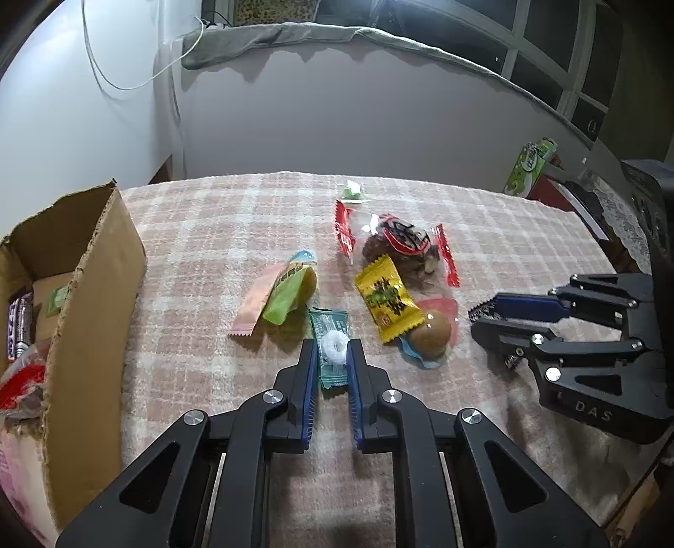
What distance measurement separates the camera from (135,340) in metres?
0.119

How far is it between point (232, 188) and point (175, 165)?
545mm

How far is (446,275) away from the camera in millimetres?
159

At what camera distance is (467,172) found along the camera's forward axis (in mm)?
715

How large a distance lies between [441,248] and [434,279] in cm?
2.4

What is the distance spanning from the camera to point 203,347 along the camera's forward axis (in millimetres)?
125

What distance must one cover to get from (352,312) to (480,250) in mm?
138

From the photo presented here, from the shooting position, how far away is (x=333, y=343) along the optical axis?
130mm

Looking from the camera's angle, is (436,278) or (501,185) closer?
(436,278)

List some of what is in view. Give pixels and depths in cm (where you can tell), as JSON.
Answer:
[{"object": "cardboard box", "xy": [84, 304]}, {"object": "pink wrapper", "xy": [255, 304], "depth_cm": 13.7}, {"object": "teal mint packet", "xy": [333, 346], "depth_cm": 12.9}, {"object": "small green candy", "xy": [352, 192], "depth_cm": 22.2}, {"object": "green box", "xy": [531, 162], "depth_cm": 62.1}, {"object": "clear red-edged bag", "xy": [396, 249]}]

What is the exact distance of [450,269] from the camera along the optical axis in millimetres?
161

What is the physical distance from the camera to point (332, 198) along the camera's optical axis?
0.218m

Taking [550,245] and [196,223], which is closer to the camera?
[196,223]

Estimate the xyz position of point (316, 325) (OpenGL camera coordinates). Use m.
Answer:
(-0.008, -0.023, -0.135)

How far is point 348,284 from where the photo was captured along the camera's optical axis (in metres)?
0.162

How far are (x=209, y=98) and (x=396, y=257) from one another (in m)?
0.615

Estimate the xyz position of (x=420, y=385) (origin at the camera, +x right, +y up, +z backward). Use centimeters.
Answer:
(4.7, -5.6, -12.5)

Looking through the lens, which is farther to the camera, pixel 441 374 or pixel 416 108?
pixel 416 108
